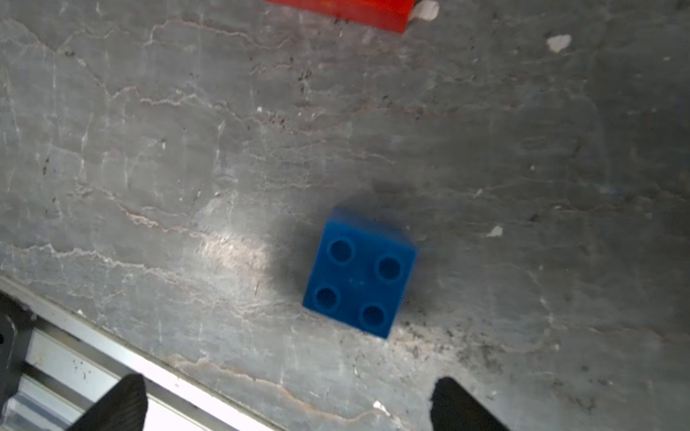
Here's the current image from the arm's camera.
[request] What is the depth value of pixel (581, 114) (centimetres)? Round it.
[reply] 14 centimetres or so.
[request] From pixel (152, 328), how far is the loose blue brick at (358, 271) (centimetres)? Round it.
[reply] Estimated: 12 centimetres.
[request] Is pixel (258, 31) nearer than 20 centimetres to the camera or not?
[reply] yes
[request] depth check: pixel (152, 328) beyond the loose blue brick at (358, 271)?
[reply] yes
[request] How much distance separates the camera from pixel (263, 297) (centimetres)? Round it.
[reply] 16 centimetres.
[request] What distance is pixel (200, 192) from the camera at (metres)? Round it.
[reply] The depth is 0.15 metres.
